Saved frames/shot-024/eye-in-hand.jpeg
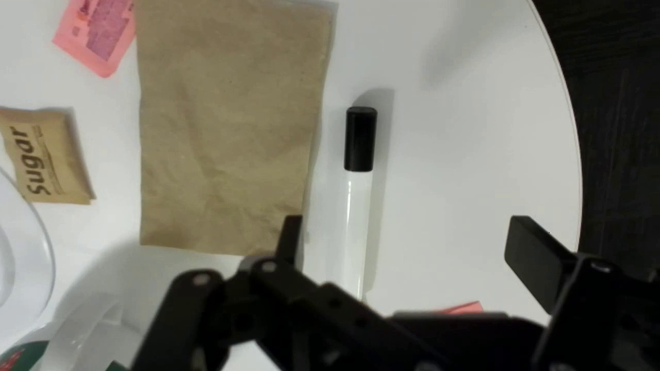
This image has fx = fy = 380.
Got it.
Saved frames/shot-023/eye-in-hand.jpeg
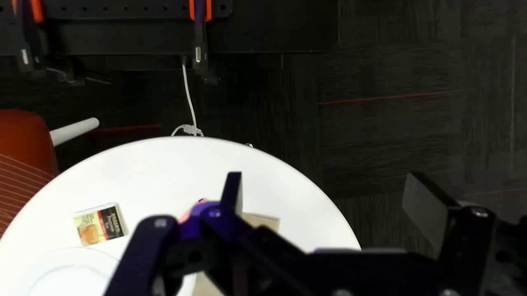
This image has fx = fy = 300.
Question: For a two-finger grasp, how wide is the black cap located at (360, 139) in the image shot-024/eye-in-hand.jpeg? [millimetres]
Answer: 17mm

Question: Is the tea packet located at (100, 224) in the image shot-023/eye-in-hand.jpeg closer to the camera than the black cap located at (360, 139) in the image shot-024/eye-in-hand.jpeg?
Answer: no

